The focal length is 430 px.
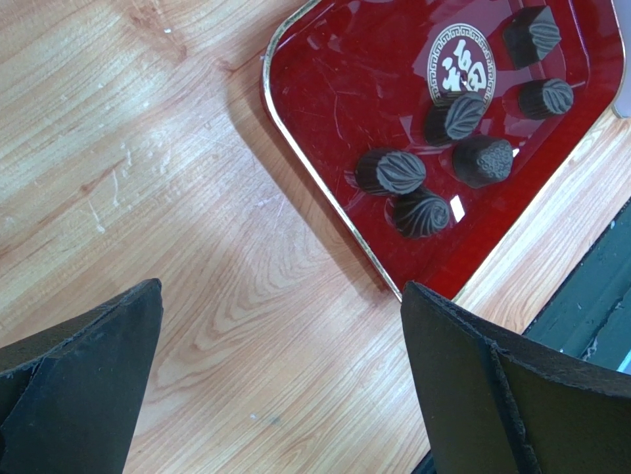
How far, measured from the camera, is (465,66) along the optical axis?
0.249 m

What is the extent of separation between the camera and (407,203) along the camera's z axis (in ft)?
0.750

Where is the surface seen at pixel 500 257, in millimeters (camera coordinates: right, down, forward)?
(121, 13, 291)

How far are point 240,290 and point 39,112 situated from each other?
10.7 centimetres

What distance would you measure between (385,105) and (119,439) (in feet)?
0.618

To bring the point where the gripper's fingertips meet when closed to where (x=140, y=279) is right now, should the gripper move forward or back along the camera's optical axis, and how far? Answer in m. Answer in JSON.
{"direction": "forward", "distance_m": 0.023}

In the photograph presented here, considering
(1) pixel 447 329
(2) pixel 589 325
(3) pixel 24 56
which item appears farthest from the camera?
(2) pixel 589 325

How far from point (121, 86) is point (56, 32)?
0.088 feet

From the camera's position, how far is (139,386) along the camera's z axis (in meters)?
0.122

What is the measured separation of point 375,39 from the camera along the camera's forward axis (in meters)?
0.215

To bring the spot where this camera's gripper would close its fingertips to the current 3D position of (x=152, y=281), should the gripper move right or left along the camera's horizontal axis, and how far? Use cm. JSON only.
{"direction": "left", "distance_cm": 4.2}

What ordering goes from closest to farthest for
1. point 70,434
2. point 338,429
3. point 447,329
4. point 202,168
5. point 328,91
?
point 70,434 → point 447,329 → point 202,168 → point 328,91 → point 338,429

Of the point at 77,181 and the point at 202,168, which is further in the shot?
the point at 202,168

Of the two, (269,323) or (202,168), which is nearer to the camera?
(202,168)

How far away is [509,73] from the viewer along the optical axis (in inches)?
10.57

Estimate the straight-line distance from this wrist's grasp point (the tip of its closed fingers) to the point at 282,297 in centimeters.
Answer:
6.0

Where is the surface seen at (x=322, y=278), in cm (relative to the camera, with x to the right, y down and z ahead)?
(0.3, 2.1, 21.9)

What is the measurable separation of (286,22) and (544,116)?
0.187m

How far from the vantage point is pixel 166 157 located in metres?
0.171

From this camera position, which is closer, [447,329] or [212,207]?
[447,329]

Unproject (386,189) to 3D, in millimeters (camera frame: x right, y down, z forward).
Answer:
(34, -23, 211)

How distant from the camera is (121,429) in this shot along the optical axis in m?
0.109

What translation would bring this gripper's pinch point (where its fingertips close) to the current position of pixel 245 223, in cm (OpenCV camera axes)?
(-2.0, -2.7, 4.4)

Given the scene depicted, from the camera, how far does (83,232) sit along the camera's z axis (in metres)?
0.158

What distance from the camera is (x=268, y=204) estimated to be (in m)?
0.198

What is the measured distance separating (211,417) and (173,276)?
0.231ft

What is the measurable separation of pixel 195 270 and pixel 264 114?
0.076 metres
